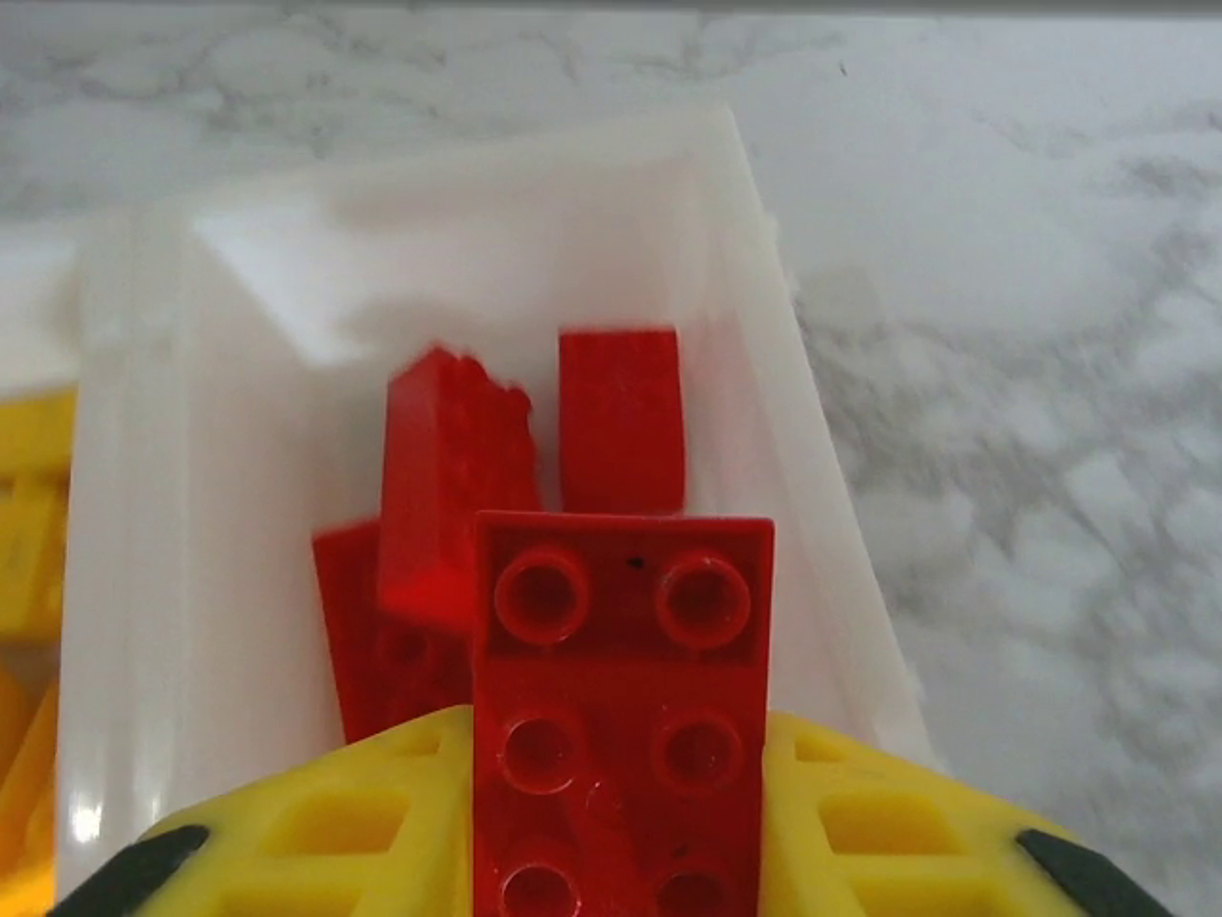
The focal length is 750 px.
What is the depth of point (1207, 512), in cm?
20.2
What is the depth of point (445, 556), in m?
0.15
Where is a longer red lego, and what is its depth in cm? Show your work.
Position in the image: (621, 625)
Endpoints: (476, 714), (762, 722)
Size in pixels = √((762 − 476)² + (722 − 714)²) = 286 px
Actual size ≈ 3.0 cm
Distance = focal length × actual size / size in pixels = 750 × 3.0 / 286 = 7.9 cm
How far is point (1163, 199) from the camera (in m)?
0.23
